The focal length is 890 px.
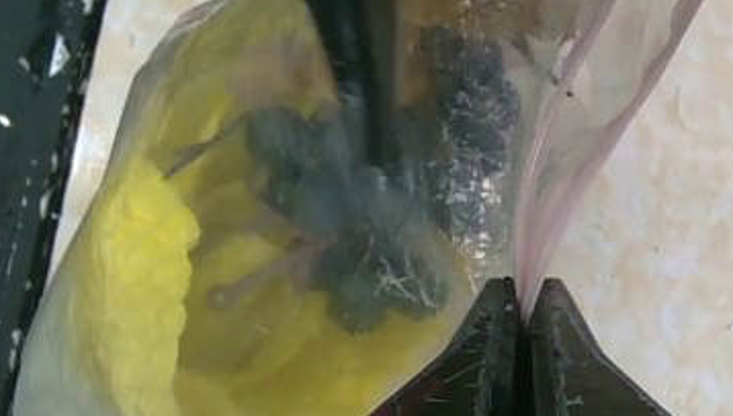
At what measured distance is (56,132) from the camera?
42.5 cm

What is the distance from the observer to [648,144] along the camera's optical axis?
490 millimetres

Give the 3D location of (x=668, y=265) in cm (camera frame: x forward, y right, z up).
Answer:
(49.0, 17.3, -3.3)

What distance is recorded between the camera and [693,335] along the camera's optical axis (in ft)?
1.611

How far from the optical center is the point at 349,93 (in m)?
0.151

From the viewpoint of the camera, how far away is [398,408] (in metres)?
0.094

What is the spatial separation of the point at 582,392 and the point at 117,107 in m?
0.367

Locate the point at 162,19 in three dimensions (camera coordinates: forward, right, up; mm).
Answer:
(439, -92, 88)

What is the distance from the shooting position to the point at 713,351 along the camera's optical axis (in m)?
0.493

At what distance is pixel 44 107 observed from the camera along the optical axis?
1.392 feet

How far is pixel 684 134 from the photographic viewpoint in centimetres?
49.6

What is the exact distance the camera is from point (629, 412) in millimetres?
89

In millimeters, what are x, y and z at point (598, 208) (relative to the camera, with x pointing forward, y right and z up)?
(483, 130, 0)
